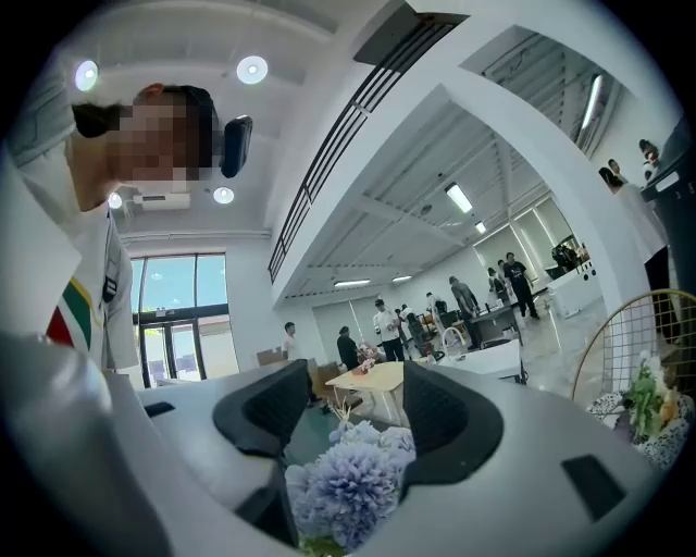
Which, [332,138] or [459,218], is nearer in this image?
[332,138]

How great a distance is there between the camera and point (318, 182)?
7.731 ft

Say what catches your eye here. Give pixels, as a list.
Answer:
- flowers (348, 489)

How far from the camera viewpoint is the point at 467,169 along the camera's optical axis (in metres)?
1.971

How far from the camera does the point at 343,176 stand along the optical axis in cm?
161.9

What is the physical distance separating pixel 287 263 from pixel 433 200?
116.25 inches

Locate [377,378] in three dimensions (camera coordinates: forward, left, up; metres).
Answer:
(1.773, -0.329, -1.179)

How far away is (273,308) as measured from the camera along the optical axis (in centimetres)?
453.2

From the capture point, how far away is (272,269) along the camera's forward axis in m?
4.608

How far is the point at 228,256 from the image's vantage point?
4.361m

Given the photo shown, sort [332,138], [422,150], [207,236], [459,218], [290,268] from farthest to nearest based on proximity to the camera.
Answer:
1. [207,236]
2. [459,218]
3. [290,268]
4. [332,138]
5. [422,150]

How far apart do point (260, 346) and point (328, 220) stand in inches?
159.06

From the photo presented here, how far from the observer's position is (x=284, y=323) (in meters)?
4.670

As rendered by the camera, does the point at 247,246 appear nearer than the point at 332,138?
No

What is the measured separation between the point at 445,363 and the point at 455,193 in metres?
2.187

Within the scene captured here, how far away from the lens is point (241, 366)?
3.634 m

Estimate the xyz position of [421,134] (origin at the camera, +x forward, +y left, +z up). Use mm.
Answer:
(1347, -765, 1559)

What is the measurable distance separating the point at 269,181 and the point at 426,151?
12.825ft
